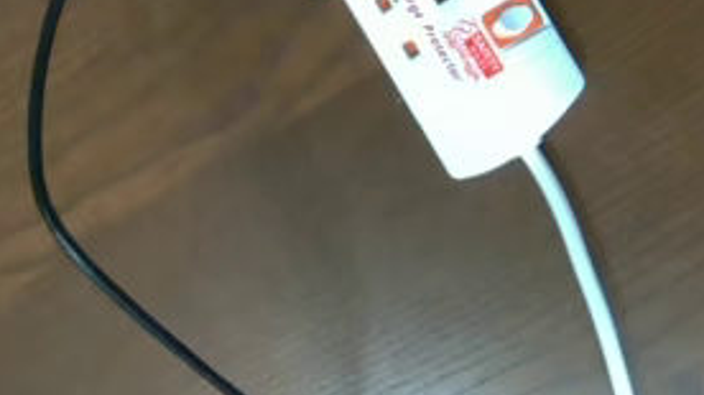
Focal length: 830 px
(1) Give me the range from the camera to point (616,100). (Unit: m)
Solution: Approximately 0.369 m.
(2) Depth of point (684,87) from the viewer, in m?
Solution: Maybe 0.364 m.
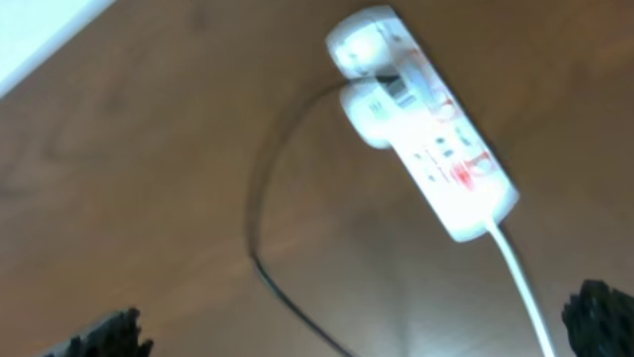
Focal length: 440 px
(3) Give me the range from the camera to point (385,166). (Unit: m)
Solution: Approximately 0.403 m.
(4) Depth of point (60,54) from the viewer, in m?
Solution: Maybe 0.523 m.
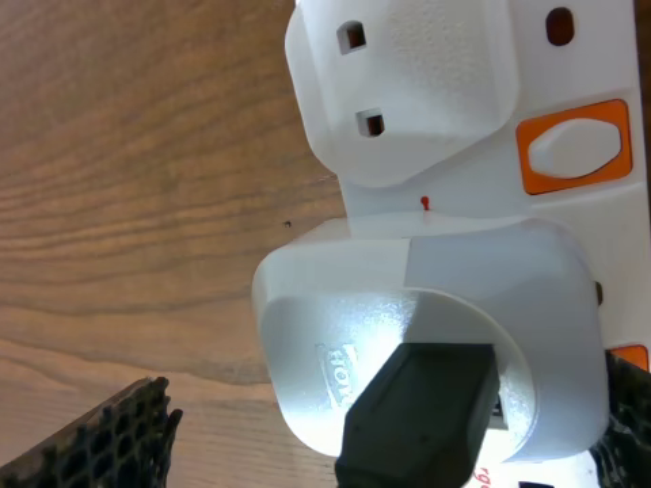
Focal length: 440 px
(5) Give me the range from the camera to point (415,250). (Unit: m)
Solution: Approximately 0.077 m.
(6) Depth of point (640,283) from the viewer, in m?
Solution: Maybe 0.090 m.
